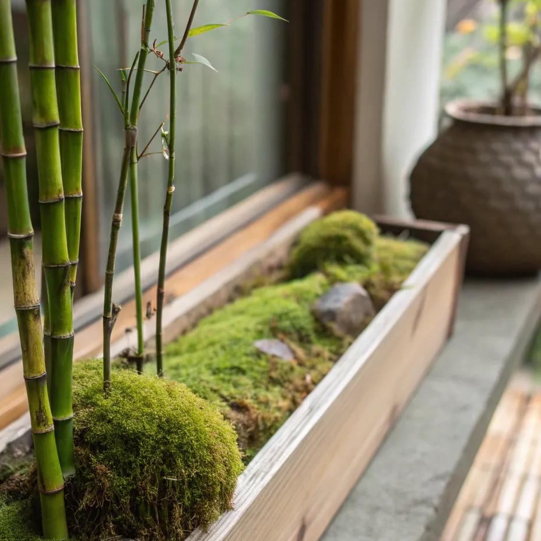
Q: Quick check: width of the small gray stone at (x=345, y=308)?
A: 6.9 cm
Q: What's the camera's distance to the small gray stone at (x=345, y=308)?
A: 144.8 cm
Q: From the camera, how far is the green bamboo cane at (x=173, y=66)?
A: 99.3 cm
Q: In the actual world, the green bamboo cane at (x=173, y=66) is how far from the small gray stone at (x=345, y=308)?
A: 52.5 cm
